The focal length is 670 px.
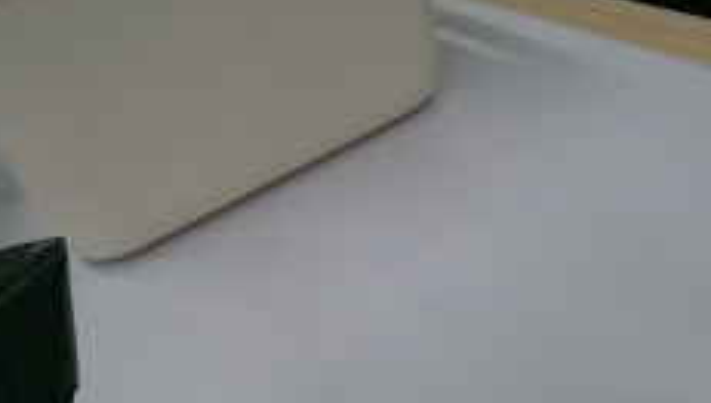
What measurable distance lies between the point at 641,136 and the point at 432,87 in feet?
0.39

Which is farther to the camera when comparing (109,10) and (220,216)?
(220,216)

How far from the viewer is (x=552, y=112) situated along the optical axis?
0.38m

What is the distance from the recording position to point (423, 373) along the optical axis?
0.26m

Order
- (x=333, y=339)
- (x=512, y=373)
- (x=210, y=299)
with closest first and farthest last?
(x=512, y=373) → (x=333, y=339) → (x=210, y=299)

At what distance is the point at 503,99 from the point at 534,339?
0.18 m

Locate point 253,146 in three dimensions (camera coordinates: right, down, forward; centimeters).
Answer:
(-5.3, -2.9, 34.6)

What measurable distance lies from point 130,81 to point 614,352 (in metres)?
0.23

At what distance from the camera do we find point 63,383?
8.2 cm

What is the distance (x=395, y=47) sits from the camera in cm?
36.7

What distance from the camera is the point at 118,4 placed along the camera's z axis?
27.5 centimetres

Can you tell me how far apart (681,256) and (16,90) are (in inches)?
11.22

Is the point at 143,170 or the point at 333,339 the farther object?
the point at 143,170

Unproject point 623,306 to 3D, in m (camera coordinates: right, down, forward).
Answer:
(0.106, 0.041, 0.267)

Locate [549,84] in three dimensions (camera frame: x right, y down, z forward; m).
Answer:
(0.117, -0.070, 0.409)

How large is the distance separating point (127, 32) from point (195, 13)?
3.1 centimetres

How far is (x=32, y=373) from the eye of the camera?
75 millimetres

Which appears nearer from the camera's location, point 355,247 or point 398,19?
point 355,247

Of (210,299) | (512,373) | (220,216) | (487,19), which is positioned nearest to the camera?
(512,373)

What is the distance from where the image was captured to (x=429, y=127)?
393 mm

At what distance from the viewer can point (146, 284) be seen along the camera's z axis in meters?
0.33

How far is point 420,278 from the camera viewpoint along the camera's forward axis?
298 mm

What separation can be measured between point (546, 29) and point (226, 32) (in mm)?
254
